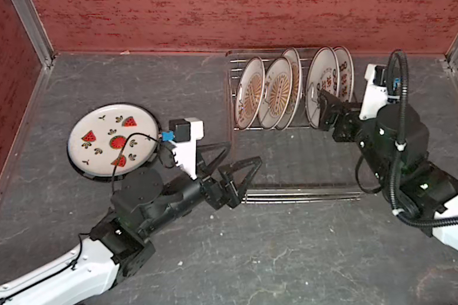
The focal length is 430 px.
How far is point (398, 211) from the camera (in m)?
0.58
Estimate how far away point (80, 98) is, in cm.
114.4
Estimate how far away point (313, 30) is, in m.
1.22
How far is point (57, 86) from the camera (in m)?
1.17
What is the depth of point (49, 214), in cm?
93.4
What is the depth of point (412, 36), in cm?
123.6
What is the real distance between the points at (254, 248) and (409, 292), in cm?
31.1
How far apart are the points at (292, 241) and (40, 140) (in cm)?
65.5
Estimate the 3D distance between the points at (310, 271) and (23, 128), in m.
0.81
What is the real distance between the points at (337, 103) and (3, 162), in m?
0.84
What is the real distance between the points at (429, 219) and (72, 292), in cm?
46.9
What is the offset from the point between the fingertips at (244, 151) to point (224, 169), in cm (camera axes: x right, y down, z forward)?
-3.3, 1.5, -9.4
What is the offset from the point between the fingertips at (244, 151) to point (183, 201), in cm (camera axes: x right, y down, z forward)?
-9.6, 6.8, -7.3
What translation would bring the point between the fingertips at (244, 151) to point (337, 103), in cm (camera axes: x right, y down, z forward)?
15.2, -8.3, -3.5
